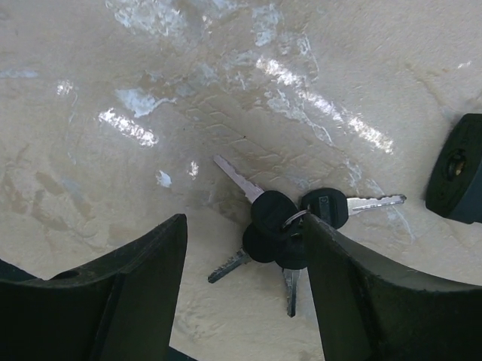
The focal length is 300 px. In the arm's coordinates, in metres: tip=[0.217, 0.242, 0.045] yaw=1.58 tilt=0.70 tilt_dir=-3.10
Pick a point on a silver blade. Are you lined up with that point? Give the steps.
Silver blade: at (251, 191)
Going straight down, the gripper lands at: (246, 204)
Offset right in the picture ≈ 0.004 m
Offset up in the picture ≈ 0.008 m
Picture right, in the arm's axes = (cos(yaw), sin(yaw)) = (cos(1.58), sin(1.58)) = (-0.009, 1.000)
Picture up, in the arm's axes = (-sin(yaw), cos(yaw)) = (-1.000, -0.009)
Move = offset right × picture right + offset up × picture up = 0.004 × (-0.009, 1.000) + 0.008 × (-1.000, -0.009) = (-0.008, 0.004) m
Target = tip + move = (0.217, 0.242) + (-0.008, 0.004) = (0.209, 0.246) m
Length of the move = √((-0.008)² + 0.004²) = 0.009 m
Lined up (within 0.02 m)? 0.009 < 0.02, so yes
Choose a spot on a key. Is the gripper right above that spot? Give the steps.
Key: at (327, 203)
Going straight down, the gripper lands at: (246, 204)
Offset right in the picture ≈ 0.048 m
Offset up in the picture ≈ 0.002 m
Picture right, in the arm's axes = (cos(yaw), sin(yaw)) = (cos(1.58), sin(1.58)) = (-0.009, 1.000)
Picture up, in the arm's axes = (-sin(yaw), cos(yaw)) = (-1.000, -0.009)
Move = offset right × picture right + offset up × picture up = 0.048 × (-0.009, 1.000) + 0.002 × (-1.000, -0.009) = (-0.002, 0.048) m
Target = tip + move = (0.217, 0.242) + (-0.002, 0.048) = (0.215, 0.290) m
Length of the move = √((-0.002)² + 0.048²) = 0.048 m
Lined up (within 0.02 m)? 0.048 ≥ 0.02, so no
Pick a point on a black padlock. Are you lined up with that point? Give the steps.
Black padlock: at (454, 189)
Going straight down, the gripper lands at: (246, 204)
Offset right in the picture ≈ 0.111 m
Offset up in the picture ≈ 0.014 m
Picture right, in the arm's axes = (cos(yaw), sin(yaw)) = (cos(1.58), sin(1.58)) = (-0.009, 1.000)
Picture up, in the arm's axes = (-sin(yaw), cos(yaw)) = (-1.000, -0.009)
Move = offset right × picture right + offset up × picture up = 0.111 × (-0.009, 1.000) + 0.014 × (-1.000, -0.009) = (-0.015, 0.111) m
Target = tip + move = (0.217, 0.242) + (-0.015, 0.111) = (0.202, 0.353) m
Length of the move = √((-0.015)² + 0.111²) = 0.112 m
Lined up (within 0.02 m)? 0.112 ≥ 0.02, so no
